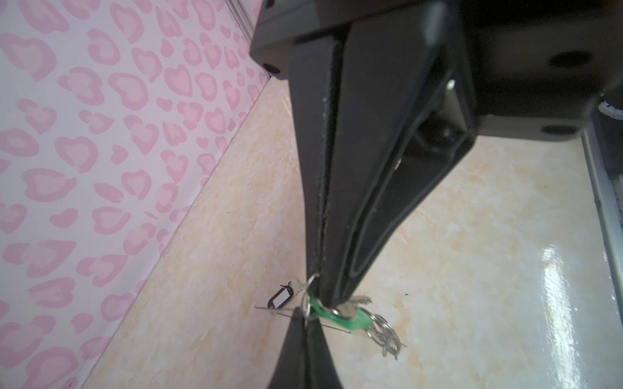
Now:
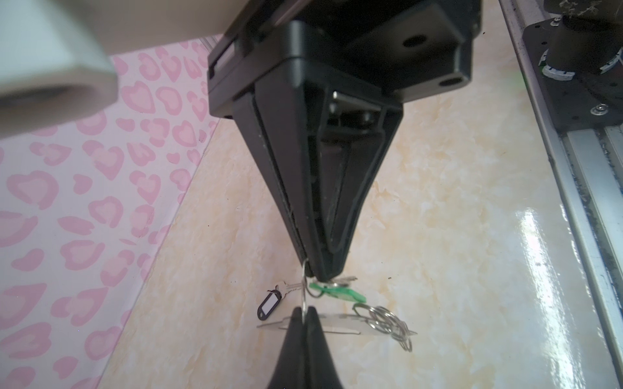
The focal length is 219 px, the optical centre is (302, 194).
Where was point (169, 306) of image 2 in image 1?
[182, 283]
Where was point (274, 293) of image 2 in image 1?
[286, 288]
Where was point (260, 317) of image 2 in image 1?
[270, 309]
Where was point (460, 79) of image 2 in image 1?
moved
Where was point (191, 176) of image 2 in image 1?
[216, 162]
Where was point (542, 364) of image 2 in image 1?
out of view
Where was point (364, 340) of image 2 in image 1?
[373, 351]
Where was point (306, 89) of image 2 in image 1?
moved
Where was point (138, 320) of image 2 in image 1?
[151, 291]
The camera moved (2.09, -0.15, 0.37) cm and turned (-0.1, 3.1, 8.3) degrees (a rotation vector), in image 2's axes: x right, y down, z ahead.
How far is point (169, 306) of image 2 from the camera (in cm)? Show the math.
In image 1: (182, 283)
Lens distortion: small, but non-square pixels can throw off triangulation
Depth by eye ≈ 43.7 cm
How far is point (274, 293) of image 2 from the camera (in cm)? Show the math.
In image 1: (286, 288)
Lens distortion: small, but non-square pixels can throw off triangulation
Depth by eye ≈ 34.2 cm
